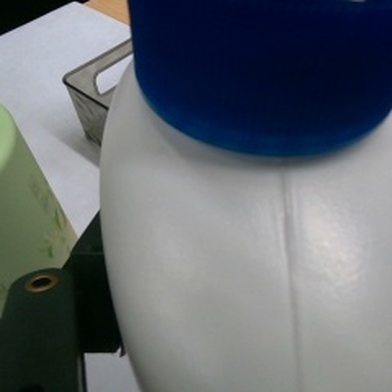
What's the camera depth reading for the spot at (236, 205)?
~67 millimetres

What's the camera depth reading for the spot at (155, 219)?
~69 millimetres

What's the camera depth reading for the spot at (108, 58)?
~373 millimetres

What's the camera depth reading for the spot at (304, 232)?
~64 millimetres

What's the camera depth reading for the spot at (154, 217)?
~69 millimetres

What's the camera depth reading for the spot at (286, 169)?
~70 millimetres

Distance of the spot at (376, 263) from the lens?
~64 millimetres

